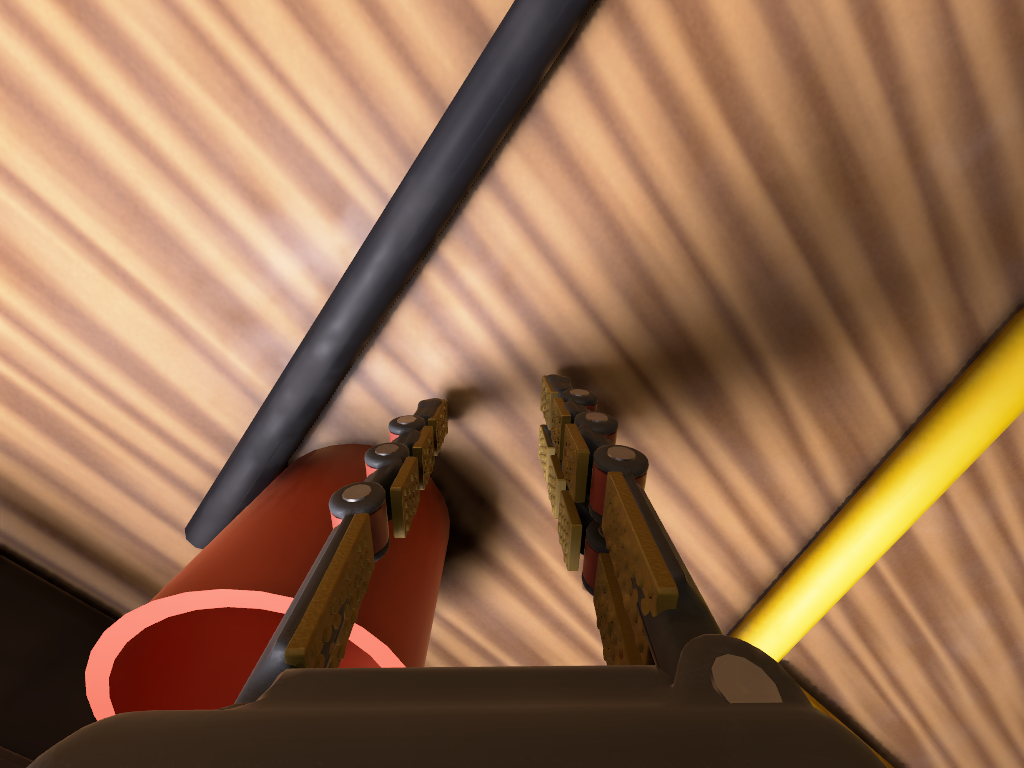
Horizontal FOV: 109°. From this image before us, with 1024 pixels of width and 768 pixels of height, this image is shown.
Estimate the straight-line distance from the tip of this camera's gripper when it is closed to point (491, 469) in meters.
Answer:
0.053

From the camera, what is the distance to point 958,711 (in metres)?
0.296

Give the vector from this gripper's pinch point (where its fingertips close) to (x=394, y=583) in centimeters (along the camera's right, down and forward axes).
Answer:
(-3.6, 5.3, -2.7)

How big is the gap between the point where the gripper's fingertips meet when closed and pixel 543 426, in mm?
31

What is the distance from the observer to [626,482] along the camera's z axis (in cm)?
9.2

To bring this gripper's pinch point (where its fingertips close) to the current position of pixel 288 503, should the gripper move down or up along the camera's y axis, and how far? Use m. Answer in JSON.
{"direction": "down", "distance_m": 0.027}

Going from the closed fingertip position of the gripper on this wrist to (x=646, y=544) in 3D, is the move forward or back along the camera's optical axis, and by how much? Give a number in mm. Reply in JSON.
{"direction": "back", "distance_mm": 96}

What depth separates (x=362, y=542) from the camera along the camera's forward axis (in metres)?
0.091

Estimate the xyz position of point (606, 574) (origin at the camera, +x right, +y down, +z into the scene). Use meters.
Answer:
(0.025, 0.050, 0.097)

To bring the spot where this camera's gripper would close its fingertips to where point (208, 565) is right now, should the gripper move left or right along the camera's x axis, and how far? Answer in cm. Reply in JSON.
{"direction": "left", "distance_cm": 9.4}

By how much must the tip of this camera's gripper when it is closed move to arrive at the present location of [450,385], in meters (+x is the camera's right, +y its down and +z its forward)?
(-0.024, -0.022, 0.029)

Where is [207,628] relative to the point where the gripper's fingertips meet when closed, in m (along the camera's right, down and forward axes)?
(-0.125, 0.085, -0.004)

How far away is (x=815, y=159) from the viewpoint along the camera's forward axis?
0.166 meters

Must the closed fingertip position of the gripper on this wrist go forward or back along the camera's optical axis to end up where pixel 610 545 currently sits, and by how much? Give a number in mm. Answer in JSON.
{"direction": "back", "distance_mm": 76}

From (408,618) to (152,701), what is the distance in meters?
0.100

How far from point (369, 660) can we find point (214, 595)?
0.110 meters

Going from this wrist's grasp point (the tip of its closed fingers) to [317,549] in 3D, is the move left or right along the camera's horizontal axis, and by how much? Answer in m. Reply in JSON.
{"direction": "left", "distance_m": 0.061}

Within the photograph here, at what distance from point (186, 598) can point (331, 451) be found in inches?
3.49

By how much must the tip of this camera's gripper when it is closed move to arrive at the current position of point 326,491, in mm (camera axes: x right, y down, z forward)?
(-72, 24, -6)

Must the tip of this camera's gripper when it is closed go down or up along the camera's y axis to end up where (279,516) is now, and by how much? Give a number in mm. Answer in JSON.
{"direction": "down", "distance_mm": 29}
